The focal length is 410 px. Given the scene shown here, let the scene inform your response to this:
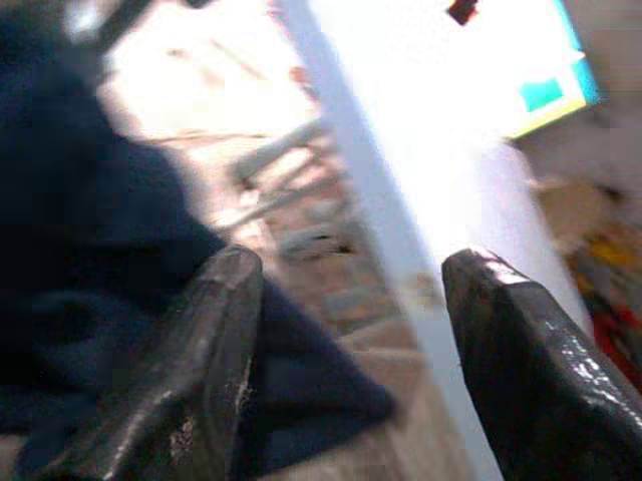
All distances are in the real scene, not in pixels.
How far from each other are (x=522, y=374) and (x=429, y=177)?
0.337 metres

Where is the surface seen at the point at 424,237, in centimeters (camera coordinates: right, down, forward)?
(8.3, 0.2, 32.5)

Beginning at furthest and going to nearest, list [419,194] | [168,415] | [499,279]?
1. [419,194]
2. [499,279]
3. [168,415]

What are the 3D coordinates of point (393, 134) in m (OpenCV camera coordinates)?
(0.060, -0.084, 0.337)

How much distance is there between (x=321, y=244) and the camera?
91.3cm

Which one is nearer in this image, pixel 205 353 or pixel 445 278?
pixel 205 353

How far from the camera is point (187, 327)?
6.4 centimetres

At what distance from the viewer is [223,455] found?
6.8 cm

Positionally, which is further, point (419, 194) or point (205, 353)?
point (419, 194)

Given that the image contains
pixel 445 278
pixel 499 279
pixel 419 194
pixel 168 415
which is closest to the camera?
pixel 168 415

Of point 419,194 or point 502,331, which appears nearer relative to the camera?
point 502,331

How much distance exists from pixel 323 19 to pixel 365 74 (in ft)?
0.192

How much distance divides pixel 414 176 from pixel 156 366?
1.036 feet

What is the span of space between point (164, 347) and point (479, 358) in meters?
0.055

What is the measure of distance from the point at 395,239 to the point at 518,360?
277 mm

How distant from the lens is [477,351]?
7.5 centimetres

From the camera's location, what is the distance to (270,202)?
2.739 ft

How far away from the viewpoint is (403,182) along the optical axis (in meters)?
0.325

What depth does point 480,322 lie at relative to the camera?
0.246ft

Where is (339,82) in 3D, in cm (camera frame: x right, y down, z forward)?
(1.5, -12.7, 33.4)

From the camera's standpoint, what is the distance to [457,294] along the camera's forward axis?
8.6 centimetres

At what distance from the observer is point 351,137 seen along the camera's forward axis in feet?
1.110

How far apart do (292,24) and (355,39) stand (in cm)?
6.1
